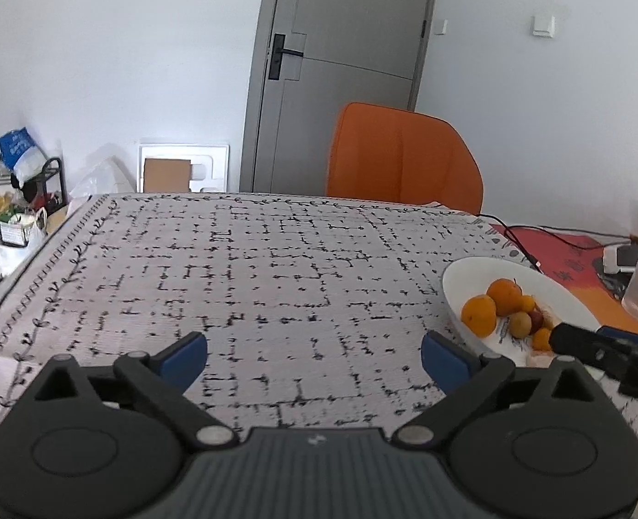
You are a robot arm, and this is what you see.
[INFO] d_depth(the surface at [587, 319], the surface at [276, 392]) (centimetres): 7
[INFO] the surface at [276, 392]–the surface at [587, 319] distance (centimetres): 34
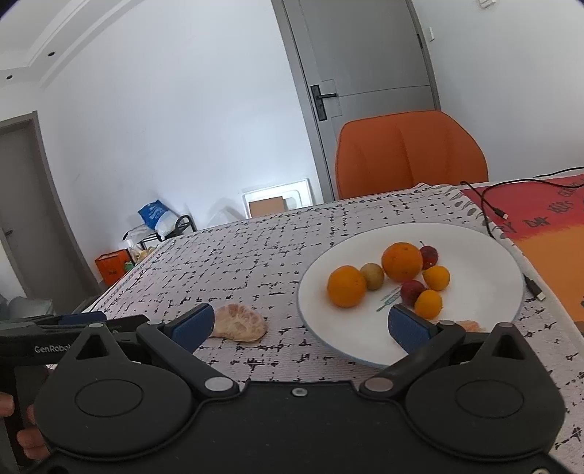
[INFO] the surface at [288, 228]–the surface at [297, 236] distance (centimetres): 5
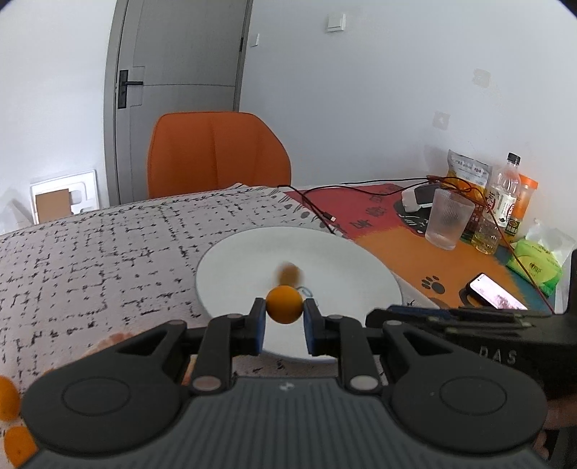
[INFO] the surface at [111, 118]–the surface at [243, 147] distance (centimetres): 103
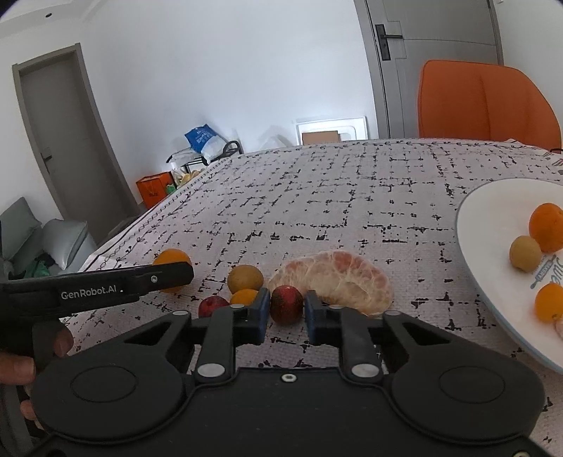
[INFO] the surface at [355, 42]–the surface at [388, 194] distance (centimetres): 147
